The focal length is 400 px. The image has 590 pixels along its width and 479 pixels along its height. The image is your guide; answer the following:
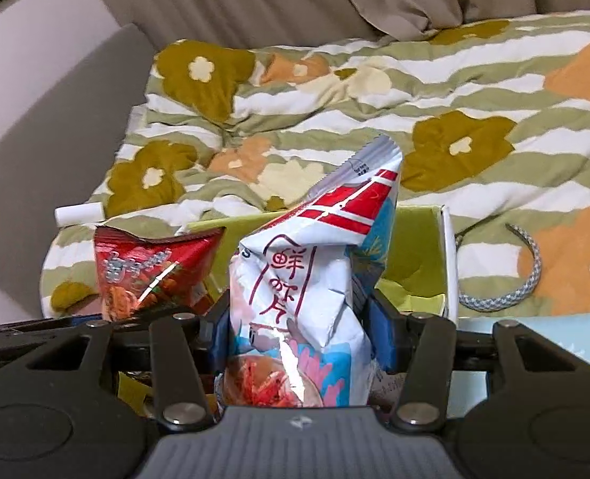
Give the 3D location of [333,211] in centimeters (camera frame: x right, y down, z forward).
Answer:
(1.1, -0.8, 11.5)

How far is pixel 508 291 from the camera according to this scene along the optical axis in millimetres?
497

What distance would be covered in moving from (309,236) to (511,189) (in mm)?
582

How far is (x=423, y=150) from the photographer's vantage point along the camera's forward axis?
750 mm

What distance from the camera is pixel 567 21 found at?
0.77m

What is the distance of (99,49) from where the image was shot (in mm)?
1195

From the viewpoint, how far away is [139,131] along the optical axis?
1149mm

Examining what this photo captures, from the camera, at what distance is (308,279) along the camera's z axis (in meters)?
0.11

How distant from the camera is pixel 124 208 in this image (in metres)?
0.95

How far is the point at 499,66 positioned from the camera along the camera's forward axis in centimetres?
77.6

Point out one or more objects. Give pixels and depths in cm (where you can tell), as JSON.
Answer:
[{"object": "red bag", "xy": [155, 271], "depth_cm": 21.6}, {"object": "flowered quilt", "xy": [481, 127], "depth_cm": 69.9}, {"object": "grey braided band", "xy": [526, 271]}]

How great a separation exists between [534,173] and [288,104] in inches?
25.25

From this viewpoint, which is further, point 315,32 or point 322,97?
point 315,32

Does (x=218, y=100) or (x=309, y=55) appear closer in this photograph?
(x=218, y=100)

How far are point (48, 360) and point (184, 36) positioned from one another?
1588 millimetres

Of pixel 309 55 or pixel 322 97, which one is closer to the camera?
pixel 322 97

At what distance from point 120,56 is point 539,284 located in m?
1.47

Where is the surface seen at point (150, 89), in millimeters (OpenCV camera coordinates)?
(-454, -461, 1115)
